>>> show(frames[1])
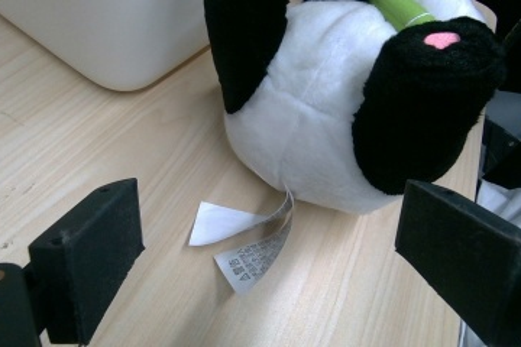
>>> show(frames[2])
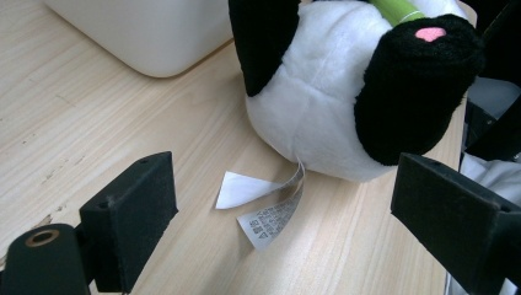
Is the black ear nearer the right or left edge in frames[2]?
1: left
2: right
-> 2
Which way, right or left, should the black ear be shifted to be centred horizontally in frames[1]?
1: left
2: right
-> 1
